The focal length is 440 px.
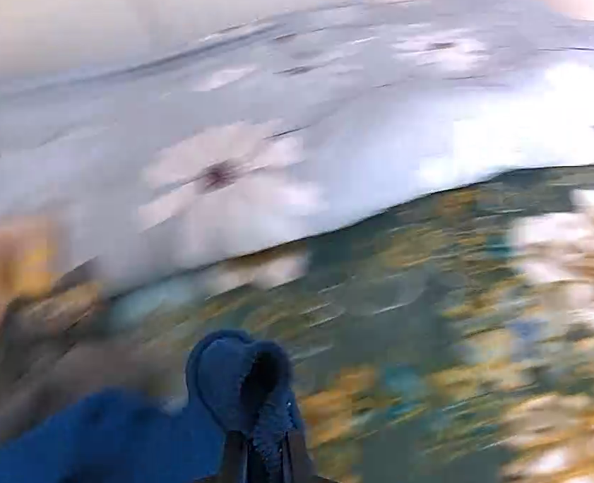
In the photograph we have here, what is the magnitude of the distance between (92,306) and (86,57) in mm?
1258

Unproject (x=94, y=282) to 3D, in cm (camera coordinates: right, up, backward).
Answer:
(-22.6, -4.0, -44.9)

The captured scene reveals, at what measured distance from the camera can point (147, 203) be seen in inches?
17.58

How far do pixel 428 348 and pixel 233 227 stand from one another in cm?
22.6

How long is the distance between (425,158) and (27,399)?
45.8 cm

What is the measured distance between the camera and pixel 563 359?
0.296 m

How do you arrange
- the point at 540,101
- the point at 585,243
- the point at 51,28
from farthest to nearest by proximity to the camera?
the point at 51,28, the point at 540,101, the point at 585,243

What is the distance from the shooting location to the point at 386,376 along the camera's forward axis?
32.2 centimetres

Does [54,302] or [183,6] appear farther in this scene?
[183,6]

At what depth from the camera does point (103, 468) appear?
0.871ft

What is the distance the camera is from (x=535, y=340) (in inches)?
12.37

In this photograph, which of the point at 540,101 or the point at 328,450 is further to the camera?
the point at 540,101

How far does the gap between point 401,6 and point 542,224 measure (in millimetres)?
609

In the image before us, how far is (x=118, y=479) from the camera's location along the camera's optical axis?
261 mm

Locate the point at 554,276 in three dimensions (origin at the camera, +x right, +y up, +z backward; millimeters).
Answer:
(242, -21, -355)

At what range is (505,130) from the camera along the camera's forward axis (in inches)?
17.27

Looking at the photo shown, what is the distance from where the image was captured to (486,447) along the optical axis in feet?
0.858

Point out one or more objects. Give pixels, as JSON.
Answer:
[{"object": "ribbed sleeve cuff", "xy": [250, 375]}]
